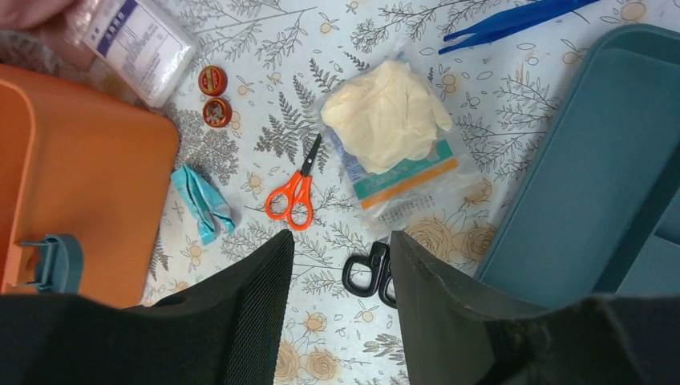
For point (468, 280) versus point (505, 68), the deeper object is point (505, 68).
The estimated distance from point (373, 281) to point (505, 68) is 0.18 m.
Point (479, 40) is at a depth of 0.24 m.
In this image, the depth of point (357, 354) is roughly 0.29 m.
Point (649, 135) sits 0.22 m from the camera.
Measured from the camera, point (373, 281) is 0.28 m away.
The camera sees point (412, 233) at a depth of 0.27 m.
In the real scene, point (412, 233) and point (357, 354) are separated by 0.12 m, point to point.
